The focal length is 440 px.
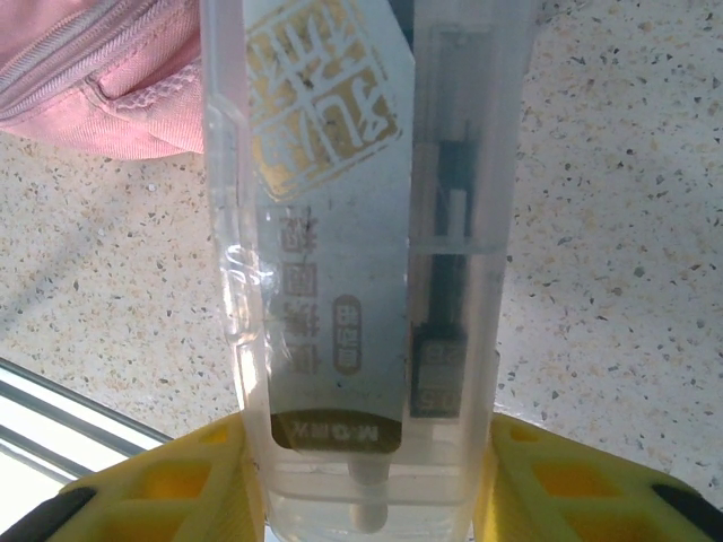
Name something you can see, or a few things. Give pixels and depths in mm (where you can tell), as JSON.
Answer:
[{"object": "clear plastic stationery case", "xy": [339, 226]}, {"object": "bag", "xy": [102, 79], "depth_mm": 142}]

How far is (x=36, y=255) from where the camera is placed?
246 mm

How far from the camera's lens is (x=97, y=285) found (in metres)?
0.237

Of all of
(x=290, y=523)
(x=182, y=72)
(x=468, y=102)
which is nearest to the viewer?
(x=468, y=102)

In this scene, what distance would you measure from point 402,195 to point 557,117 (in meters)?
0.131

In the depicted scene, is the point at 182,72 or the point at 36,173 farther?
the point at 36,173

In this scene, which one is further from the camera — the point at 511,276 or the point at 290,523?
the point at 511,276

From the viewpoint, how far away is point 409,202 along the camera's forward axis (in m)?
0.062

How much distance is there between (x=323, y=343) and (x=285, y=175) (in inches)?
1.02

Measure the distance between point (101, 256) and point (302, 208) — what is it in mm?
215

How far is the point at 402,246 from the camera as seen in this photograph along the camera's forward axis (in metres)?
0.064

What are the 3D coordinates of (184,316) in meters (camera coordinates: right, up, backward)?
(-0.090, -0.021, -0.223)

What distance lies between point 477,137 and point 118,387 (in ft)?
0.821

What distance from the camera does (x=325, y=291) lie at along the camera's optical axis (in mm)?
66

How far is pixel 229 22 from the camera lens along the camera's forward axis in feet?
0.200

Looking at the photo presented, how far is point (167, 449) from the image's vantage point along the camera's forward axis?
75mm

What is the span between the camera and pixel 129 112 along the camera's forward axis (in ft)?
0.478

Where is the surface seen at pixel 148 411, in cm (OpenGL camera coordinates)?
(-11.7, -7.4, -23.9)
